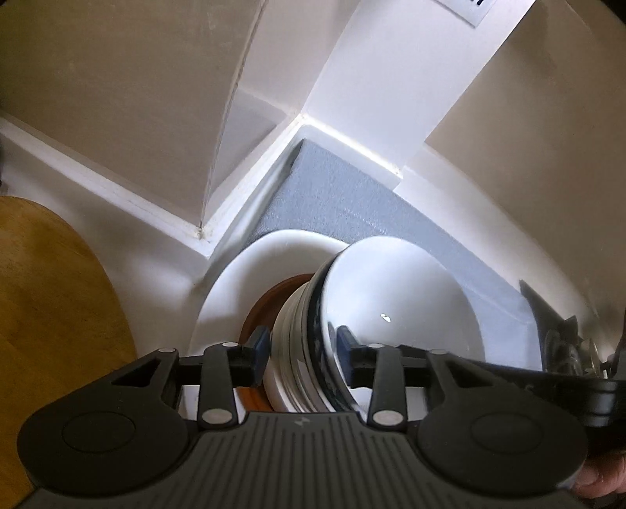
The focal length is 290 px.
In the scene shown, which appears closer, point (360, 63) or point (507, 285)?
point (360, 63)

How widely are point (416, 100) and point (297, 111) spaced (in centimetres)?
15.0

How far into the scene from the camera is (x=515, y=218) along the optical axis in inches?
20.20

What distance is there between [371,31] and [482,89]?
0.244 metres

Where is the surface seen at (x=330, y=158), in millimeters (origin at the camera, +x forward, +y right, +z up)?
(355, 23, 129)

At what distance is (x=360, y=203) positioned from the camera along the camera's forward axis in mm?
353

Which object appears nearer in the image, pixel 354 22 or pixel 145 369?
pixel 145 369

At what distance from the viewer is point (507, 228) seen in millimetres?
521

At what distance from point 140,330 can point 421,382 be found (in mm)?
201

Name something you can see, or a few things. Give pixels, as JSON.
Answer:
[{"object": "wooden board", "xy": [51, 297]}]

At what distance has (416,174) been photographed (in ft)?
1.612

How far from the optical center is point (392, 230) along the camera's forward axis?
36.1 centimetres

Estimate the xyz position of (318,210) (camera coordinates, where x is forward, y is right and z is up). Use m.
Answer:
(0.314, 0.007, 0.055)

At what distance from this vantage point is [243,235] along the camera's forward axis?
0.254m

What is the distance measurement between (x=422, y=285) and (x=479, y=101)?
1.339 feet

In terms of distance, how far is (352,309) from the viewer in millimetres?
190

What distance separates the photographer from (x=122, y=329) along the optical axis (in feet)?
0.605

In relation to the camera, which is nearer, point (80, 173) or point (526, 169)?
point (80, 173)
